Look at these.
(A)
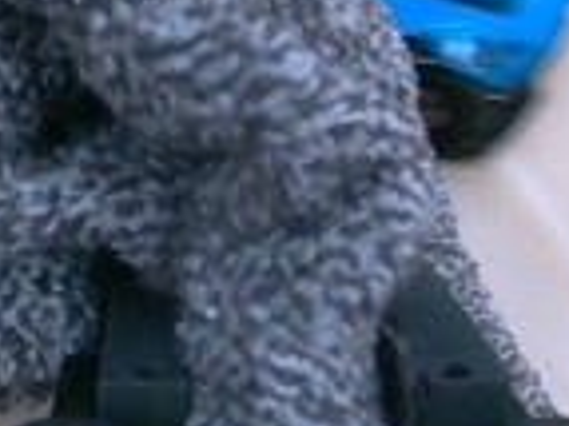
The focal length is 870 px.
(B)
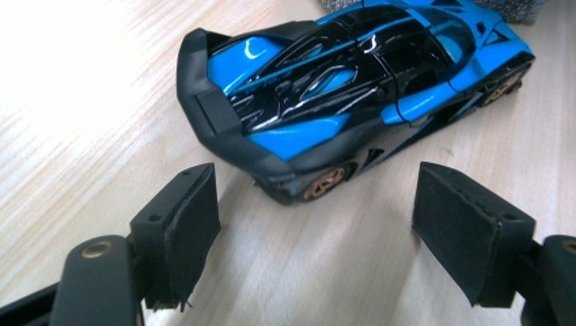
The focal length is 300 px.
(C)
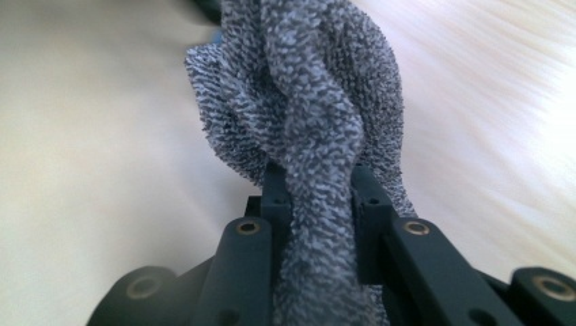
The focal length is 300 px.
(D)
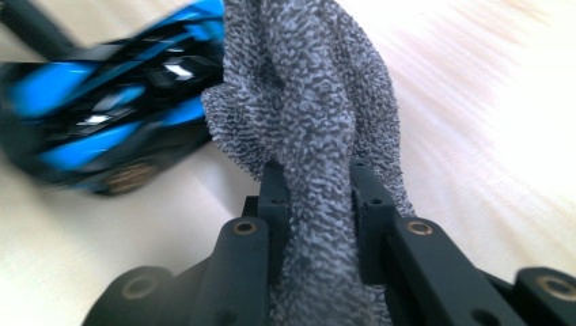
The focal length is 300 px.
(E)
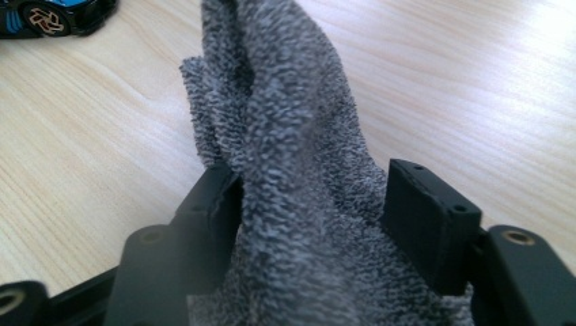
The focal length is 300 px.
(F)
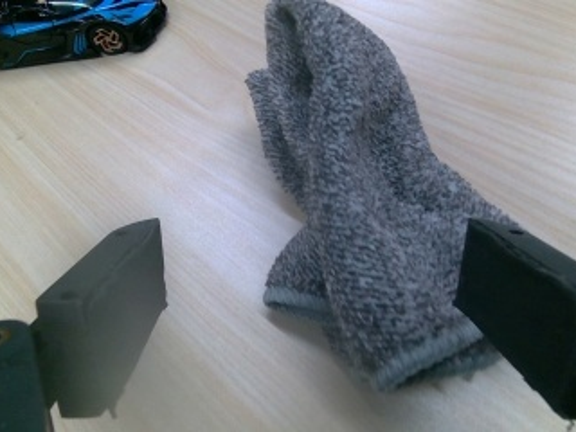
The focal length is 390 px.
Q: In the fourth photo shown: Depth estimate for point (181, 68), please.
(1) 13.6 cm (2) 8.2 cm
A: (1) 13.6 cm
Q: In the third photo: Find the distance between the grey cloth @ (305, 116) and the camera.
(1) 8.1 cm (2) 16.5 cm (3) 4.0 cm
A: (1) 8.1 cm
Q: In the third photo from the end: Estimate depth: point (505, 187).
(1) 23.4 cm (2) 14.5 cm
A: (2) 14.5 cm
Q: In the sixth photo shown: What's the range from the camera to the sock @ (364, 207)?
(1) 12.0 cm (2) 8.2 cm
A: (1) 12.0 cm
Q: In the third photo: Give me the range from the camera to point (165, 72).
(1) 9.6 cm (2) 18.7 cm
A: (2) 18.7 cm
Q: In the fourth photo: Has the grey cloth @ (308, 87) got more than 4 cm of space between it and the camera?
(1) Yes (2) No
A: (1) Yes
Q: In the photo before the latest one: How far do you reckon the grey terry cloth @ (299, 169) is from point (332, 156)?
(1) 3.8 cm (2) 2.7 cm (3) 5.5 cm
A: (1) 3.8 cm
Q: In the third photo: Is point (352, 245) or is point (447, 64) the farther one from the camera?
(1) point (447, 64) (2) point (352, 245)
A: (1) point (447, 64)
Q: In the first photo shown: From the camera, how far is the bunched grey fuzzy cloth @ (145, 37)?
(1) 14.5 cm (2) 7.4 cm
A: (2) 7.4 cm
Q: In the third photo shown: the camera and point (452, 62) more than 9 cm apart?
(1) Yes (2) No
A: (1) Yes
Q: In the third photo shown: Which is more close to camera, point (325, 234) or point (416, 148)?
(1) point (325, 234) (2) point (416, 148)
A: (1) point (325, 234)
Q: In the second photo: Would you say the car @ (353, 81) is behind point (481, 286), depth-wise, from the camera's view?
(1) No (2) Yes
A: (2) Yes
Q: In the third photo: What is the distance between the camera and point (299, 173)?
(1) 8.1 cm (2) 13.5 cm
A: (1) 8.1 cm
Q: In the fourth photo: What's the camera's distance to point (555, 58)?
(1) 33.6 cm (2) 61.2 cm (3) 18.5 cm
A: (3) 18.5 cm
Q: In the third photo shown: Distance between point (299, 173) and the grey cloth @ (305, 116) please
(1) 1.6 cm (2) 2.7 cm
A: (1) 1.6 cm
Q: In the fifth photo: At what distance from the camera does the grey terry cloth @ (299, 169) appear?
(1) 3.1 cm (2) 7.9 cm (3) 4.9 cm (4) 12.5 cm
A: (2) 7.9 cm
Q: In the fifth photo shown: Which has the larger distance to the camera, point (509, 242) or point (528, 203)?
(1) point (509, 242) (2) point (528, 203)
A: (2) point (528, 203)
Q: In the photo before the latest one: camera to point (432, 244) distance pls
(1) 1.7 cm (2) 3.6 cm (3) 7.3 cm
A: (3) 7.3 cm
